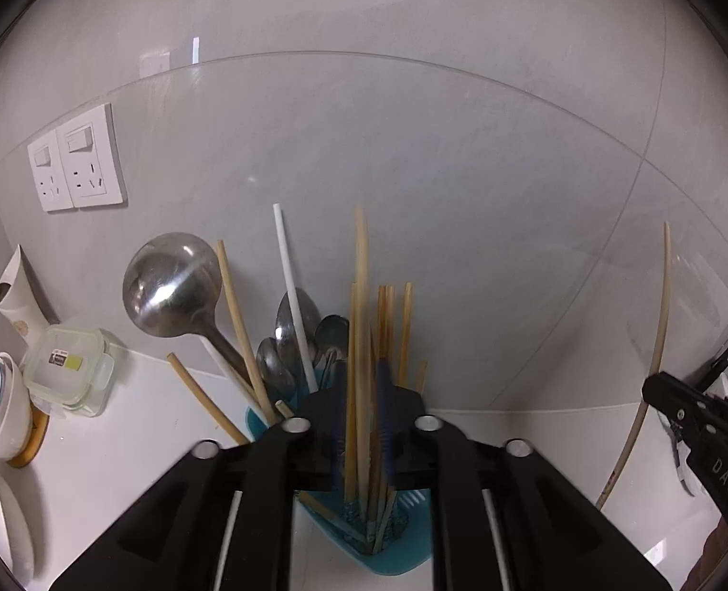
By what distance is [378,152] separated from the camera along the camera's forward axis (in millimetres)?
152

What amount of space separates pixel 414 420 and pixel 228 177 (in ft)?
0.574

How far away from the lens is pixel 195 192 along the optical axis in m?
0.172

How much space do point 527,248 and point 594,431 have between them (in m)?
0.372

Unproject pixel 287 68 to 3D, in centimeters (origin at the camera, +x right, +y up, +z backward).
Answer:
(-4.0, 12.2, -12.0)

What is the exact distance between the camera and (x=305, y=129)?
0.144 m

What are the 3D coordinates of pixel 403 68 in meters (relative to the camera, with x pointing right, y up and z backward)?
(0.021, 0.118, -0.117)

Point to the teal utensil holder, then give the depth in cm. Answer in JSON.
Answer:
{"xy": [401, 545], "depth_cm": 19.6}

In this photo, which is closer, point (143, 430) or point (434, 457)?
point (434, 457)

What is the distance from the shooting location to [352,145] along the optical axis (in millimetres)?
150

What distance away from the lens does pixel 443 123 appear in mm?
137

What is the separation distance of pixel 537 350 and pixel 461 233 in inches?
6.42

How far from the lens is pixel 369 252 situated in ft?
0.650

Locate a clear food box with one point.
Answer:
(68, 368)

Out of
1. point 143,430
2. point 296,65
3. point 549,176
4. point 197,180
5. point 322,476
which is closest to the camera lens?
point 322,476

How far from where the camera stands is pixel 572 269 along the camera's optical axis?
0.619 feet

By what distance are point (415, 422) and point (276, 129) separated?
16.1cm

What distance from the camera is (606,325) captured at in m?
0.224

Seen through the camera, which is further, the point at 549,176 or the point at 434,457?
the point at 549,176

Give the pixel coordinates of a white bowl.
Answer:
(1, 407)
